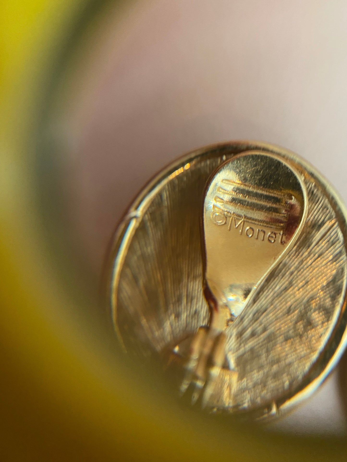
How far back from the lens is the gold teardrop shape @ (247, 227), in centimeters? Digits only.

2.9

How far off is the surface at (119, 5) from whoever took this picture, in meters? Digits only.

0.034

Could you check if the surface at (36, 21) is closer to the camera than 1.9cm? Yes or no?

No

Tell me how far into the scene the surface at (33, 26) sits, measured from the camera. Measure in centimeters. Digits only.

3.2

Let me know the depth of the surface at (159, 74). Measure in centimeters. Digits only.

3.4

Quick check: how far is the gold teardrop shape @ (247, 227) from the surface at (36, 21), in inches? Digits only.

0.9

